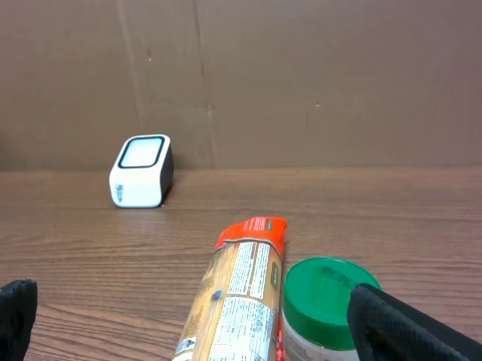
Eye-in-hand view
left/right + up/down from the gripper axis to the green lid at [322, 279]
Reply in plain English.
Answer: The in-plane displacement from the gripper axis to the green lid at [322, 279] amounts to 9.3 centimeters to the right and 9.4 centimeters down.
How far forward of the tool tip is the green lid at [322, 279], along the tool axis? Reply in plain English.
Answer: The axial distance from the jaws to the green lid at [322, 279] is 11.4 centimeters.
